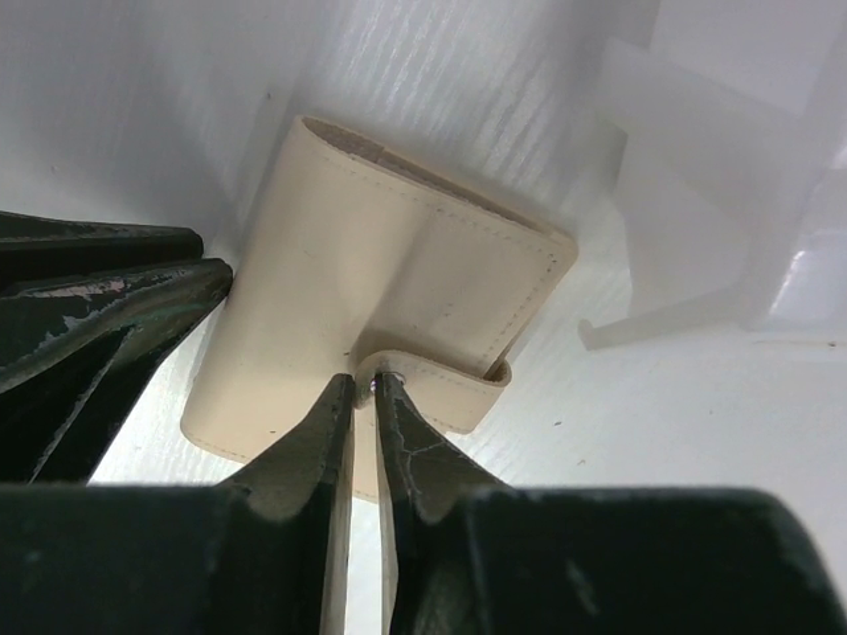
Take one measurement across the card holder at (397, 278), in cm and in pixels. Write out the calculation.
Real size ≈ 7.7 cm
Opposite edges: (239, 271), (500, 394)
Size in the image = √((500 - 239)² + (394 - 271)²) = 289 px
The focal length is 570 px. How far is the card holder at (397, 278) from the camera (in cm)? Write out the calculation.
Depth = focal length × real size / size in the image = 570 × 7.7 / 289 = 15.2 cm
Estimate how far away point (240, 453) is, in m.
0.171
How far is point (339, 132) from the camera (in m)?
0.135
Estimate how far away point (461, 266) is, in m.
0.137
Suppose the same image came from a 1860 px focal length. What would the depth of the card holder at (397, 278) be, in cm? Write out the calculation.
Depth = focal length × real size / size in the image = 1860 × 7.7 / 289 = 49.6 cm
